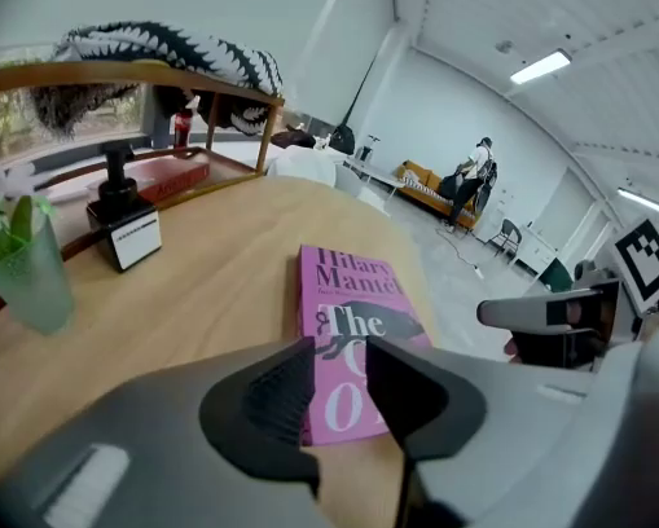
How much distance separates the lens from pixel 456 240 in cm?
255.9

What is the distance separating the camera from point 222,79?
21.1 cm

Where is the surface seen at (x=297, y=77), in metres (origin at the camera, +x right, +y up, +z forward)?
(-0.236, 1.220, 0.953)

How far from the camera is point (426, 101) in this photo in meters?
2.557

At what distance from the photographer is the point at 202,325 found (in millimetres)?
181

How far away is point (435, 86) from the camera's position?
2352 mm

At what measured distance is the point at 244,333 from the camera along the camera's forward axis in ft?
0.636

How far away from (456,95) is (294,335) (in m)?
4.356

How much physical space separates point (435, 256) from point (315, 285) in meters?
1.874

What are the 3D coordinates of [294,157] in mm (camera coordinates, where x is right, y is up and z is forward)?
(-204, 598, 1002)

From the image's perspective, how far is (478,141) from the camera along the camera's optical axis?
2.623m

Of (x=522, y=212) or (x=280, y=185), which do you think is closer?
(x=280, y=185)

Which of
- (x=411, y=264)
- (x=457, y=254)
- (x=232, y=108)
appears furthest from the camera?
(x=457, y=254)

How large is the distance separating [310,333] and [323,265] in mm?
105

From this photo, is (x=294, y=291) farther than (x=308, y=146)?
No

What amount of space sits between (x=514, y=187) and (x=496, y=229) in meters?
0.973

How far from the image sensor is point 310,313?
203 mm

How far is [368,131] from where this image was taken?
2912 millimetres

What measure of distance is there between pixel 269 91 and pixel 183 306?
0.429 meters

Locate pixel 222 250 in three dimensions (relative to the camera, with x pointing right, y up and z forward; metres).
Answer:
(-0.155, 0.017, 0.265)

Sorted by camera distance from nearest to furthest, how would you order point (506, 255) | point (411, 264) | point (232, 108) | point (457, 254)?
point (411, 264) < point (232, 108) < point (457, 254) < point (506, 255)

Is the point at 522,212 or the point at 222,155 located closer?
the point at 222,155

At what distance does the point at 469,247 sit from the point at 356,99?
2779 millimetres
